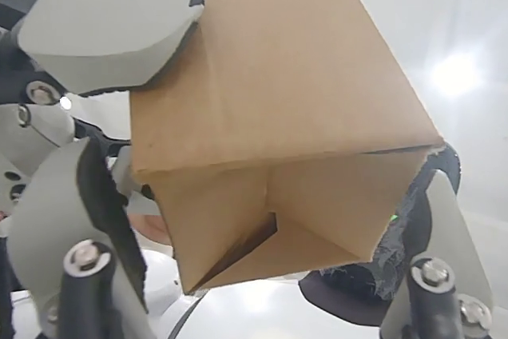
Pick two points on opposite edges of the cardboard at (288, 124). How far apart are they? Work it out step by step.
Actual span ≈ 7.7 cm
Edge pixels: (132, 152), (419, 101)
Apparent span = √((419 − 132)² + (152 − 101)²) = 291 px
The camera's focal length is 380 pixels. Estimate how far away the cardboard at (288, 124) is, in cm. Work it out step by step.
Distance from the camera = focal length × actual span / apparent span = 380 × 7.7 / 291 = 10.1 cm
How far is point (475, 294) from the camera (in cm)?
8.5
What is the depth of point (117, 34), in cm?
9.5
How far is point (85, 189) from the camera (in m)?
0.098
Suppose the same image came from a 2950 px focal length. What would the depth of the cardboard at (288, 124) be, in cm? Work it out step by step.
Distance from the camera = focal length × actual span / apparent span = 2950 × 7.7 / 291 = 78.1 cm
